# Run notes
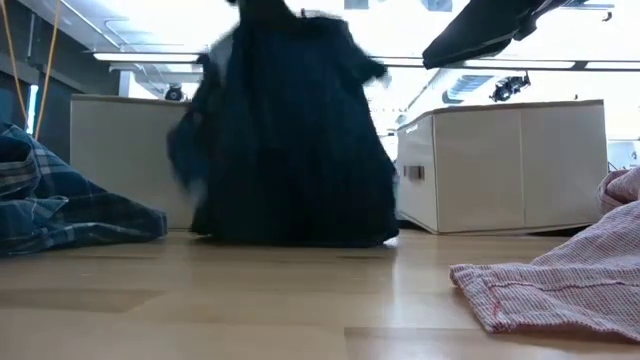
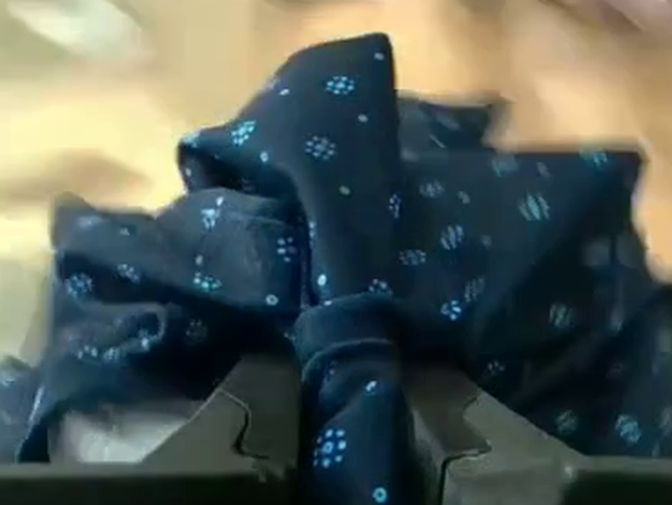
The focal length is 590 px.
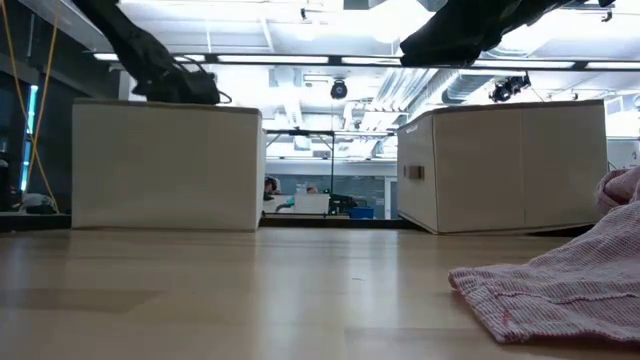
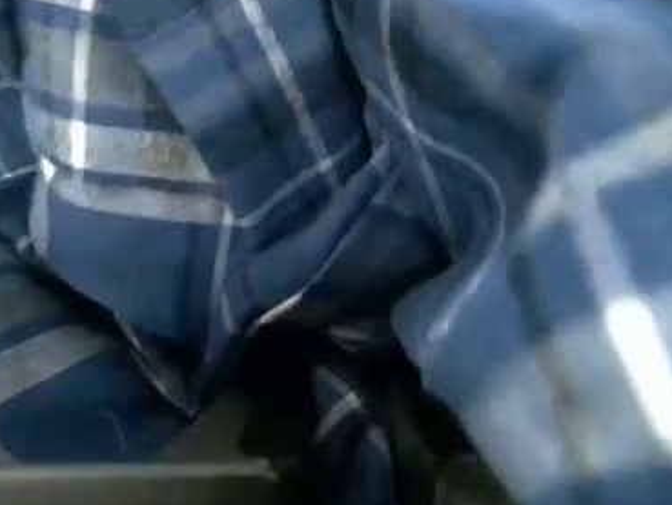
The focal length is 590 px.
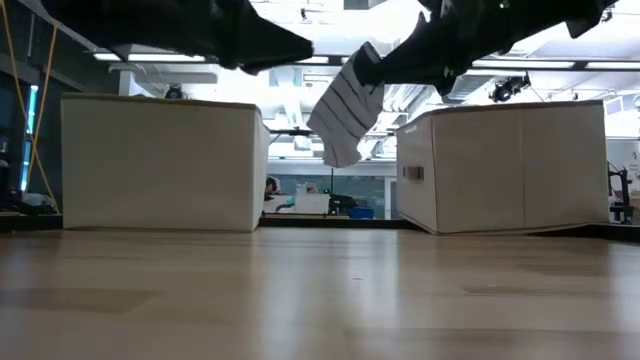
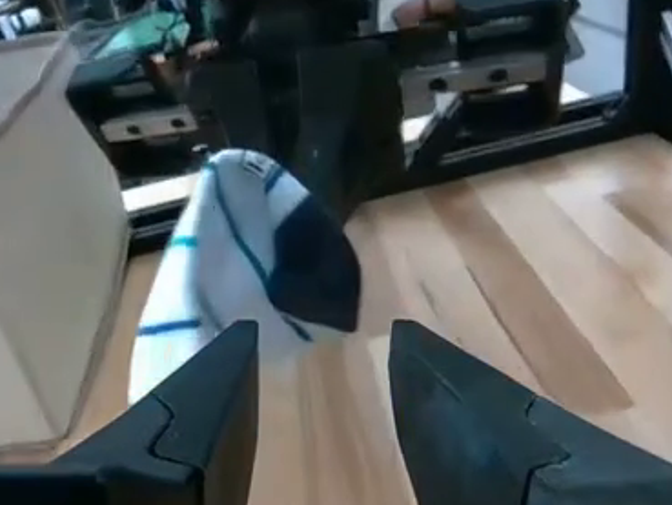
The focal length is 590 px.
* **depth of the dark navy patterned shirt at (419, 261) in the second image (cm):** 10.6
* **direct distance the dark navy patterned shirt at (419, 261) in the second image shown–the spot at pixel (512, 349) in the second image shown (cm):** 2.2
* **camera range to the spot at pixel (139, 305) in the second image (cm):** 10.7
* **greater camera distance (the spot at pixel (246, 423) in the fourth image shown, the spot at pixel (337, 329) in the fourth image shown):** spot at pixel (337, 329) in the fourth image shown
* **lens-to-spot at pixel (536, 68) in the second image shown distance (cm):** 41.3
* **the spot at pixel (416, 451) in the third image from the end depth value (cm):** 6.3
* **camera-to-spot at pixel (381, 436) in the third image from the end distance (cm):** 7.3
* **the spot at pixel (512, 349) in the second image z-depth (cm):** 10.7
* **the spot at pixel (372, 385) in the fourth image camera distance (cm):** 8.0
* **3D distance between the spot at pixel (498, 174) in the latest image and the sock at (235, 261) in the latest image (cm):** 47.8
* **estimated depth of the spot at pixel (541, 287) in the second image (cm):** 11.1
